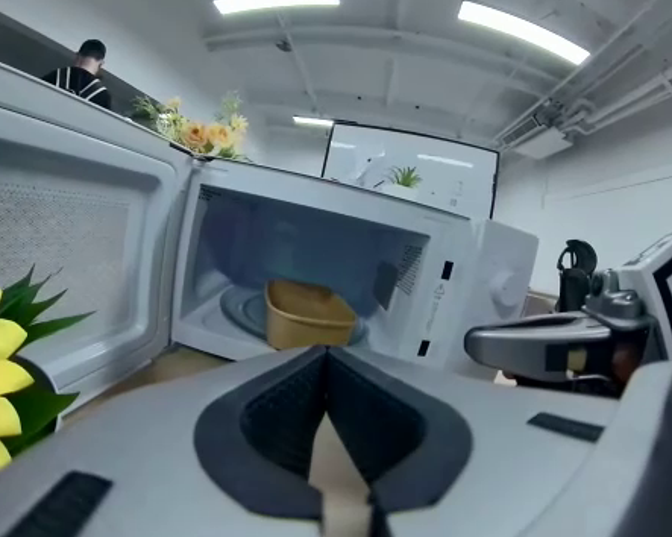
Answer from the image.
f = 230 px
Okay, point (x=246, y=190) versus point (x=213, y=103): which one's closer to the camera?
That would be point (x=246, y=190).

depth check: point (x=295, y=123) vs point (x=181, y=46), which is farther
Point (x=295, y=123) is deeper.

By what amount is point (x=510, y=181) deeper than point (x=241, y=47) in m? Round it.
1.8 meters, approximately.

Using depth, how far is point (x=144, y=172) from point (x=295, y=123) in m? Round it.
Just about 5.4 meters.

